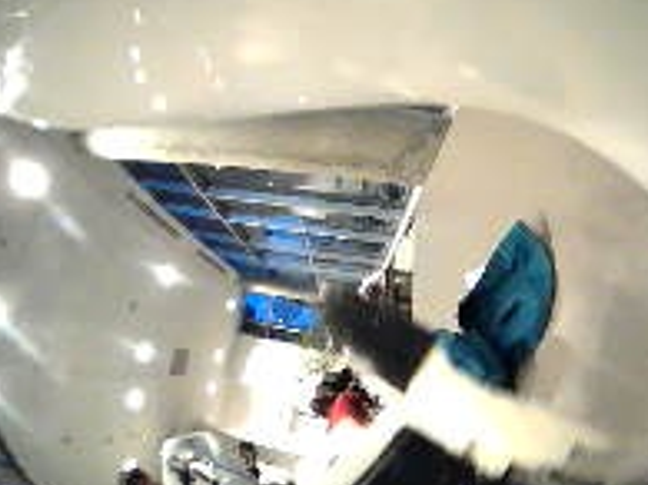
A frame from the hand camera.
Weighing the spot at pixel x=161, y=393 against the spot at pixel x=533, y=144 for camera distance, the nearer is the spot at pixel x=533, y=144.
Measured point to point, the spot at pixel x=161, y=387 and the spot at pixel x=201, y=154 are 14.2 feet apart.
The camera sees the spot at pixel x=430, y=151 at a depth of 5.0 feet.
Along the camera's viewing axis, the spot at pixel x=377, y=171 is 5.5 feet out.
